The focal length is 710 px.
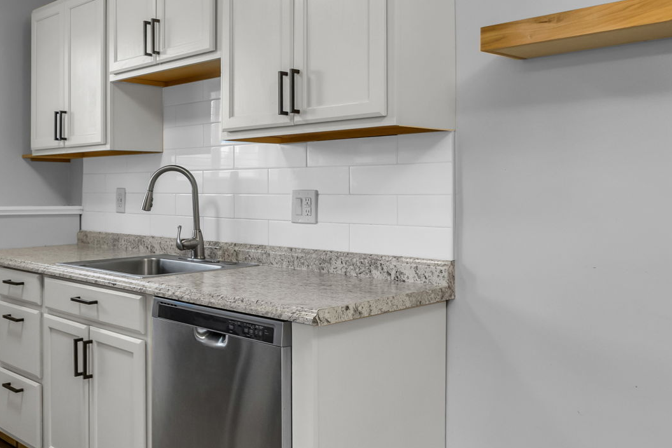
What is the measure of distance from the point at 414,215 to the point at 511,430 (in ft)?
2.35

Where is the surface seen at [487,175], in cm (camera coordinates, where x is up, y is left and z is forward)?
(15, -46, 228)

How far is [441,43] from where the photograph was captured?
2.27 meters

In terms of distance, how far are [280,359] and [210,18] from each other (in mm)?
1359

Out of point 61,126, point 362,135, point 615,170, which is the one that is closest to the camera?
point 615,170

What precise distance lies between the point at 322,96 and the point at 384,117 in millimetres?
247

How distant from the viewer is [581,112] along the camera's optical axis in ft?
6.85

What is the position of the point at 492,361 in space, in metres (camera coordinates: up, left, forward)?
(-0.42, -0.47, 2.28)

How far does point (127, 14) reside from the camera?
2.93m

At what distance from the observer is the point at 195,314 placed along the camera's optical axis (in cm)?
212

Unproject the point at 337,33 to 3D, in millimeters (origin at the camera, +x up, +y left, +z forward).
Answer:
(592, 0, 2208)

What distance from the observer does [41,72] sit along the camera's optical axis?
11.2ft

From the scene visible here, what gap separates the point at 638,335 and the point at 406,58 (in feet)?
3.21

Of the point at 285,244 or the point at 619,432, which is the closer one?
the point at 619,432

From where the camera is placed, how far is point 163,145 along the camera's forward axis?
3.31 metres

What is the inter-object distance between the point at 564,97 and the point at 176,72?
154 centimetres

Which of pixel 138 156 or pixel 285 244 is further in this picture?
pixel 138 156

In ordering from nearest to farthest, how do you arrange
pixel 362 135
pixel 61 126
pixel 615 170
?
pixel 615 170
pixel 362 135
pixel 61 126

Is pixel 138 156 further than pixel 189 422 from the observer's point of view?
Yes

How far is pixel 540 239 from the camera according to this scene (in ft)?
7.13

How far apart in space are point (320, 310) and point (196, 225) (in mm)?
1326

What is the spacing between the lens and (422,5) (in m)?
2.19

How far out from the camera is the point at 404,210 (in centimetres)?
245
